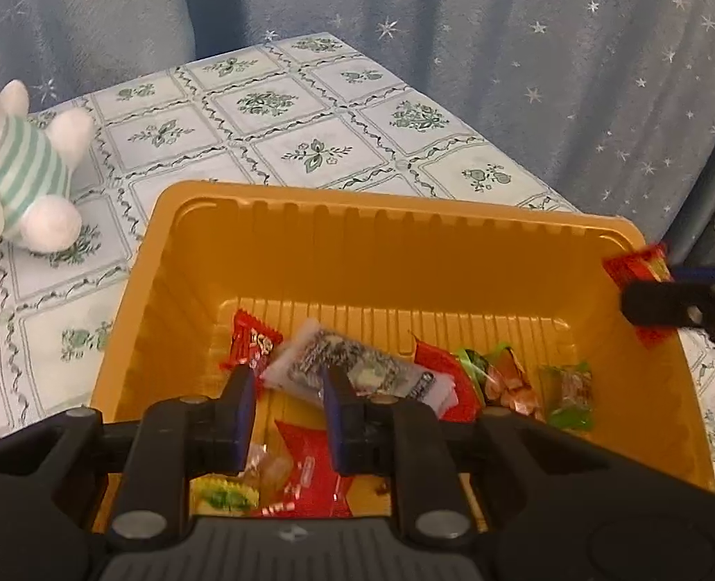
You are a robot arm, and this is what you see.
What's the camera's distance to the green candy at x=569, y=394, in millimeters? Around 260mm.
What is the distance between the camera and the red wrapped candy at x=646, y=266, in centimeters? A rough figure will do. Somewhere near 20cm.
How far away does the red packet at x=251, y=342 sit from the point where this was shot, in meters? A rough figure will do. 0.26m.
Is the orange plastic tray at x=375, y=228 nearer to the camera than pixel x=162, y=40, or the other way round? The nearer one is the orange plastic tray at x=375, y=228.
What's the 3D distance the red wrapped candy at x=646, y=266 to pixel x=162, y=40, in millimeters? 458mm
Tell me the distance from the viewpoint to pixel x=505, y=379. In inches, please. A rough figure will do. About 10in from the camera.
